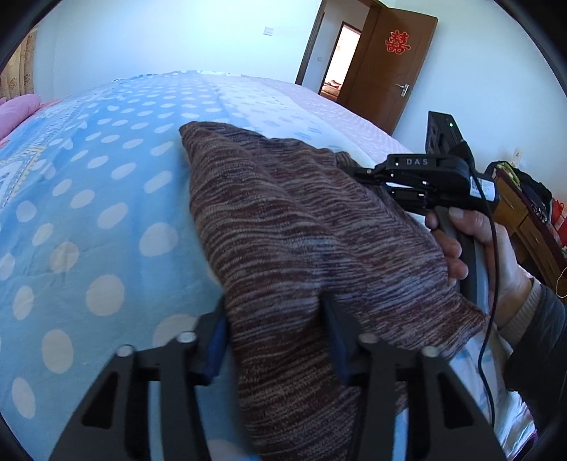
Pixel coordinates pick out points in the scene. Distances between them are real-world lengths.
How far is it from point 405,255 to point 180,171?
0.716ft

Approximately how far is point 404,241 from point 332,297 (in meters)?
0.095

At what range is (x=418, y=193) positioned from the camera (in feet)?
0.682

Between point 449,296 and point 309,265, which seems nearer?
point 309,265

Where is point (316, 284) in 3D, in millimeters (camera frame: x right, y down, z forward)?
(21, 22, 109)

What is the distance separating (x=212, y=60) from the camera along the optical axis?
51.69 inches

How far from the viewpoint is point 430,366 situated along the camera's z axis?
2.02 inches

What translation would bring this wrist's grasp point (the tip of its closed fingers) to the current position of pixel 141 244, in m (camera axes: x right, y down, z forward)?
(-0.096, -0.033, 0.002)

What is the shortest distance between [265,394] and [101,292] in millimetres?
113

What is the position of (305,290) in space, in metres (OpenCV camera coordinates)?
(0.014, 0.024, 0.102)

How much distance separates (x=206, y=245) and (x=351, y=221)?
10.4cm

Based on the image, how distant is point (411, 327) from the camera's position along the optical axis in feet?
0.388

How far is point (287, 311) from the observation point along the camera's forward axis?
0.096m

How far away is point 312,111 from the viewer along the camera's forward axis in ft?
1.659

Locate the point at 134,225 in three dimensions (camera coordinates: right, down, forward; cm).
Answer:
(-11.0, -1.2, 14.1)

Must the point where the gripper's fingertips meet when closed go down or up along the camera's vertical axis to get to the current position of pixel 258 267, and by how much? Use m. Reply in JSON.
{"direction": "up", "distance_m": 0.022}

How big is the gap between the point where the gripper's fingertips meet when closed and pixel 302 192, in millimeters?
84

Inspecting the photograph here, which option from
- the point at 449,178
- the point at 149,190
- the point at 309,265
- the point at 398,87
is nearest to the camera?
the point at 309,265

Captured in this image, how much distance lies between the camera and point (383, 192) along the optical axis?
0.213 metres

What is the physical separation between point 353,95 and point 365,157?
2.522 metres

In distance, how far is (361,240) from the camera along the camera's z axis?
0.484ft

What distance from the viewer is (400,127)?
1784 mm

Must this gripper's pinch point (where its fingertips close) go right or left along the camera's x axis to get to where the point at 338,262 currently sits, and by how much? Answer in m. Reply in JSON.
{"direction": "right", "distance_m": 0.035}

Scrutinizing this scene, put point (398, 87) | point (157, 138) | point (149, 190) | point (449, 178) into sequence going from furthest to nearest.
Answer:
1. point (398, 87)
2. point (157, 138)
3. point (149, 190)
4. point (449, 178)

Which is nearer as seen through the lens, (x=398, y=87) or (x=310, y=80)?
(x=398, y=87)

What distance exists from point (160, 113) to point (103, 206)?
263 millimetres
